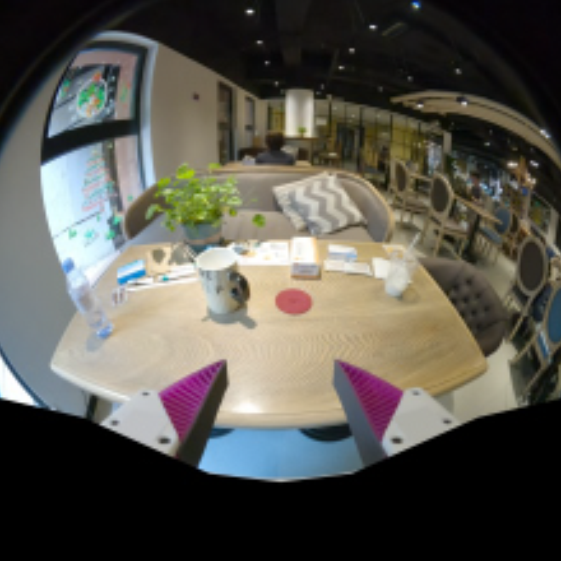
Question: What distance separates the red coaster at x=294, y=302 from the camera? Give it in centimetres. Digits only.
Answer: 54.1

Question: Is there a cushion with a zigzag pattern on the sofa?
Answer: Yes, a cushion with a zigzag pattern is resting on the sofa.

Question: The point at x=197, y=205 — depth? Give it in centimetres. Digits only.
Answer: 60.3

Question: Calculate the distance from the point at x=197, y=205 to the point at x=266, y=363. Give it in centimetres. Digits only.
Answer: 48.2

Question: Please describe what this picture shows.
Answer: The picture shows a two-fingered gripper facing a wooden table in what appears to be a café, with various items on the table and a cushioned sofa behind it.

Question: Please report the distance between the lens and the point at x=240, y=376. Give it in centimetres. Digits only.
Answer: 37.7

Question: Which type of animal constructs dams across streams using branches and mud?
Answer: The beaver constructs dams across streams using branches and mud.

